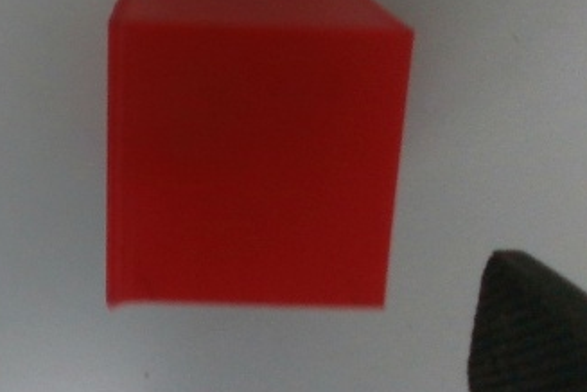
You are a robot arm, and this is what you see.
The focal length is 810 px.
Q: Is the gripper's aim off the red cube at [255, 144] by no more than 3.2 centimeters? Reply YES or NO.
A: YES.
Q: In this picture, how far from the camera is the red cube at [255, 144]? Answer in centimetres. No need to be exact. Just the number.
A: 14
